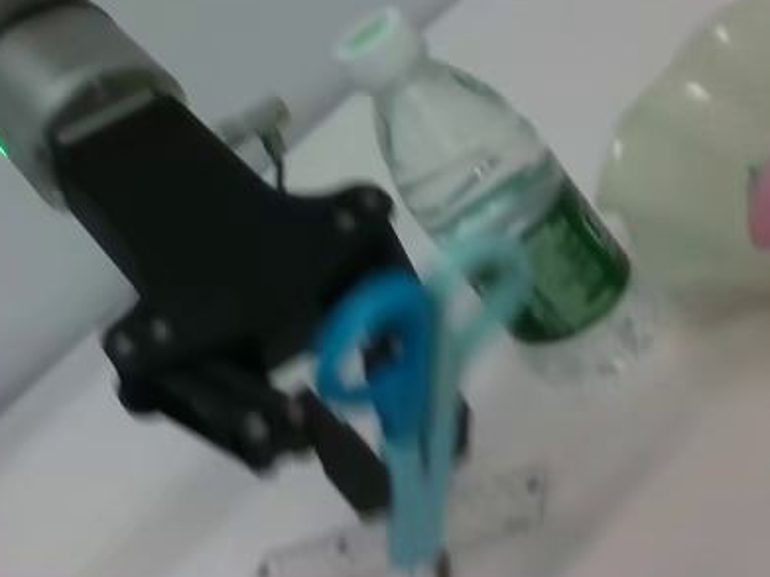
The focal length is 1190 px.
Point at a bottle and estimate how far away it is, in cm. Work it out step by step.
Pixel: (475, 168)
Edges: (363, 24), (621, 369)
Apparent size = sqrt((621 - 363)**2 + (369 - 24)**2) = 431 px
Real size ~ 17.9 cm
Distance from the camera = focal length * real size / apparent size = 1190 * 17.9 / 431 = 49.4 cm
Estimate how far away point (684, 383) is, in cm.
46.3
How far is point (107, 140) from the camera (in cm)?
37.6
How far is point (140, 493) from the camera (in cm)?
66.3
